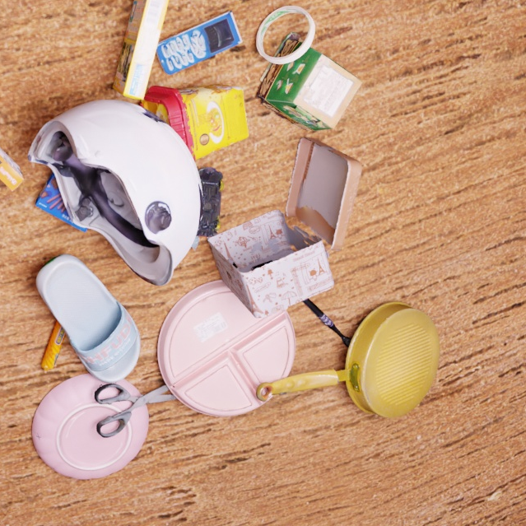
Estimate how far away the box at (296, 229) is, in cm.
111.7
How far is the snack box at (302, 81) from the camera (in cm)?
109.8
